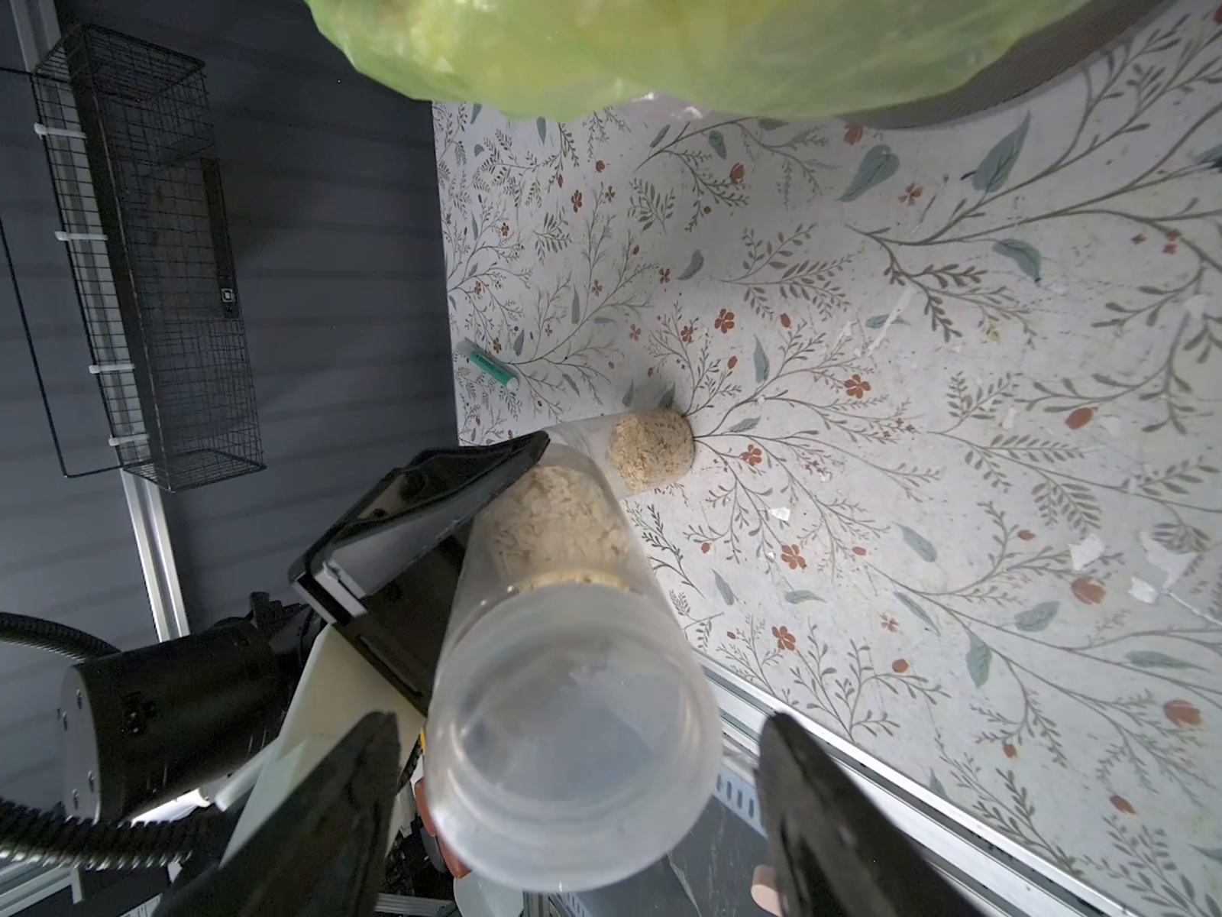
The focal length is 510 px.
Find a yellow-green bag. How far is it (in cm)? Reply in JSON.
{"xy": [556, 59], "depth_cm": 9.6}
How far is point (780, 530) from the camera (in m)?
0.380
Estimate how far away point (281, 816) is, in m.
0.070
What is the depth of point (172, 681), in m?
0.193
